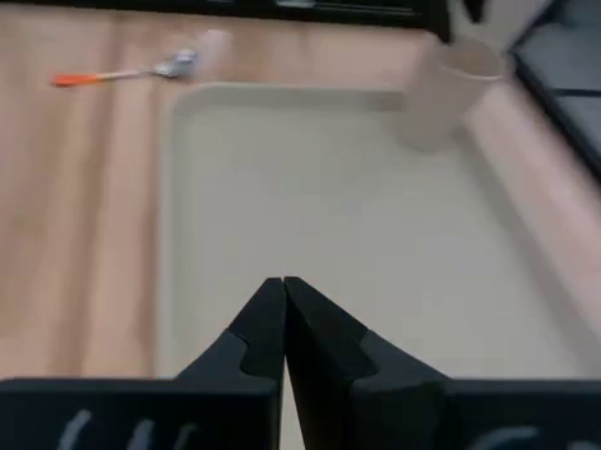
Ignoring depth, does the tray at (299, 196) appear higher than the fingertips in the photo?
Yes
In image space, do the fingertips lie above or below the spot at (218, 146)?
Below
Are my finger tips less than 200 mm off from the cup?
No
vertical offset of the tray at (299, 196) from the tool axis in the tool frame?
Down 60 mm
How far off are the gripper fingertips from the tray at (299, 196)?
292 mm
